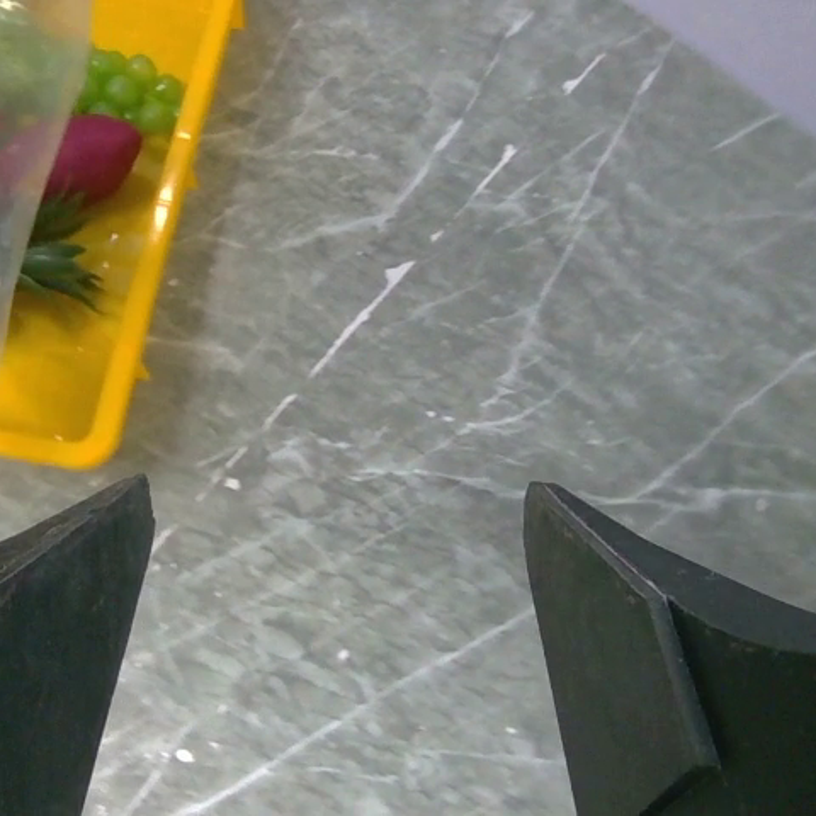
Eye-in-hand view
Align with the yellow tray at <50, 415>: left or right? Left
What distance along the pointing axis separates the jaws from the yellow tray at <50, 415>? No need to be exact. 18 cm
